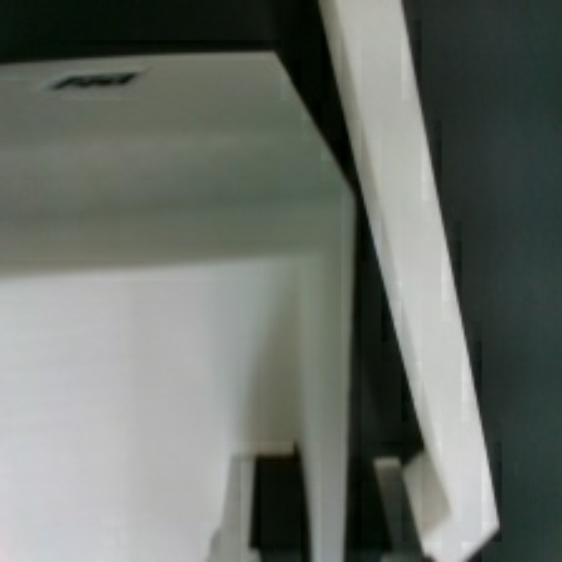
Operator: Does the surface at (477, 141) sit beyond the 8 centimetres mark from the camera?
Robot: yes
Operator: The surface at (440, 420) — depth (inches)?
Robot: 6.9 inches
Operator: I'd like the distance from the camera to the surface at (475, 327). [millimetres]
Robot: 199 millimetres
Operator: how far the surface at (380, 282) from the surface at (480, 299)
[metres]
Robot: 0.052 metres
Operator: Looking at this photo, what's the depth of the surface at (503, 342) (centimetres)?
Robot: 20.2 centimetres
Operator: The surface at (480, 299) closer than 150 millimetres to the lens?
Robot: no
